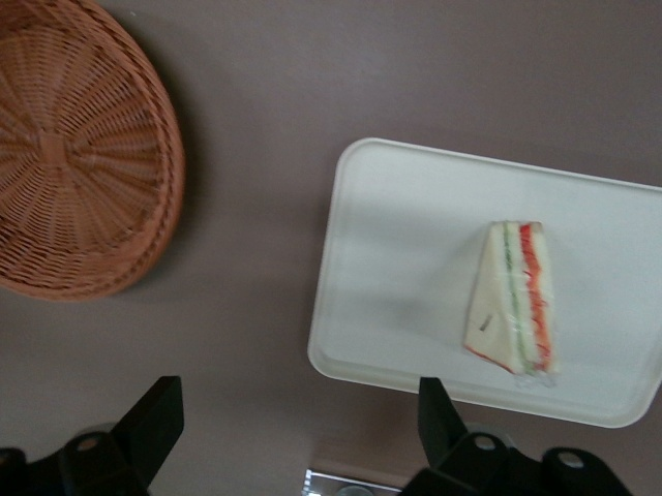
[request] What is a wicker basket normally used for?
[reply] It is normally used for holding or carrying things such as bread or fruit.
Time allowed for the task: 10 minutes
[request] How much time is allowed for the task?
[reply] The task is allowed 10 minutes.
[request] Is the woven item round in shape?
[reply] Yes, the woven item has a rounded shape.
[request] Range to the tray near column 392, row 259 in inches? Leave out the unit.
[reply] 16.5
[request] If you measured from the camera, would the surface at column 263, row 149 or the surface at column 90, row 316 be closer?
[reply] surface at column 263, row 149
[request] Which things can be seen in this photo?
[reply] The photo shows a woven basket, a white tray, a wrapped sandwich wedge, black gripper fingers and part of a clear object at the bottom edge, all over a plain grey-brown surface.
